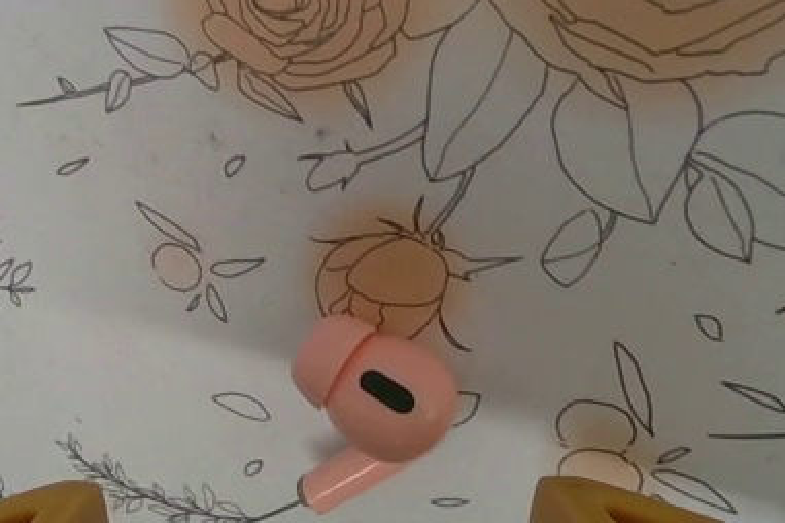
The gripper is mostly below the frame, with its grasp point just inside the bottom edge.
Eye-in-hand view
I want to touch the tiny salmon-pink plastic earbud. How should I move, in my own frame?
Right by 9 mm / up by 6 mm / forward by 15 mm.
